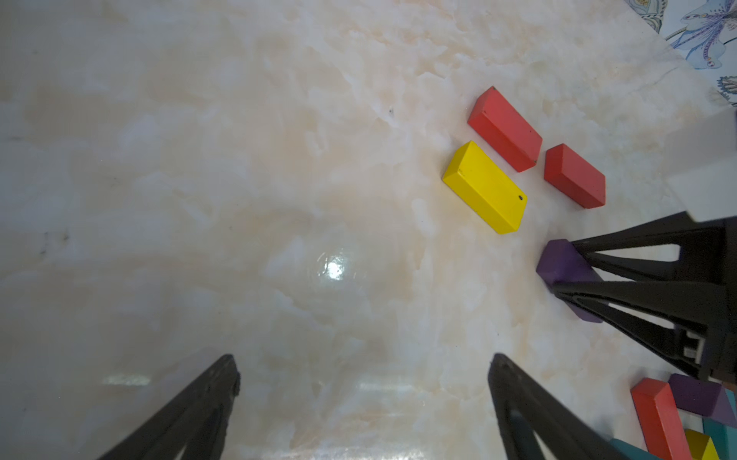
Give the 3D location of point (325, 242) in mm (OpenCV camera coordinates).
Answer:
(-21, 9, 137)

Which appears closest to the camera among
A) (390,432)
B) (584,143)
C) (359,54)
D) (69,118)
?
(69,118)

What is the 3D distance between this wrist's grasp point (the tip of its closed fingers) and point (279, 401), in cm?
5.0

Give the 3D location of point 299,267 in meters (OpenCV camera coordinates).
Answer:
(-0.033, 0.021, 0.130)

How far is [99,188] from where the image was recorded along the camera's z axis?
10.5 cm

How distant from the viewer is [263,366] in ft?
0.381

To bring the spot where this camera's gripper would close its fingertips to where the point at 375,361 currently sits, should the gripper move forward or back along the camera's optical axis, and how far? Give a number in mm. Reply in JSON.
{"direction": "forward", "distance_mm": 41}

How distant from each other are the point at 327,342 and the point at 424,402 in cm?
6.5

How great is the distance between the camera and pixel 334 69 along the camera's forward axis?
15.9 centimetres

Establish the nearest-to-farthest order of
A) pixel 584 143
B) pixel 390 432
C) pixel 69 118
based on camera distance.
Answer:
pixel 69 118, pixel 390 432, pixel 584 143

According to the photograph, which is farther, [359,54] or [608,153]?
[608,153]

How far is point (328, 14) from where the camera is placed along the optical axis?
0.538 ft

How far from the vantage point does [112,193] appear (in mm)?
106

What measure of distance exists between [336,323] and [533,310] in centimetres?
14.9

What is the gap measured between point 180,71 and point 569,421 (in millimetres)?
191

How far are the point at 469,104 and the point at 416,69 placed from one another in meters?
0.050

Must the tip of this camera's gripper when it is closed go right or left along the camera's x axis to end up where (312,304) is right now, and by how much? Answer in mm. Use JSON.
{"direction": "left", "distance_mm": 26}

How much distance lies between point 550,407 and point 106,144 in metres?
0.180

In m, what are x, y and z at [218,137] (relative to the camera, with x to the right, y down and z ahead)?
(-0.071, -0.040, 0.126)

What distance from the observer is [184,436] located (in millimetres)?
69

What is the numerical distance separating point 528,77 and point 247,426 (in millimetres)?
320

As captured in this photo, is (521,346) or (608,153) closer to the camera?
(521,346)

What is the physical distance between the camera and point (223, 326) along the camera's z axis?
11.3cm

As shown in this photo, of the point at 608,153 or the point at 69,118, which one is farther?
the point at 608,153

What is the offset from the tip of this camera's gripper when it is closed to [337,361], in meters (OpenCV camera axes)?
(-0.014, 0.014, 0.034)

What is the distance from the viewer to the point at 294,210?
0.440 ft

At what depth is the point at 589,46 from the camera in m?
0.305
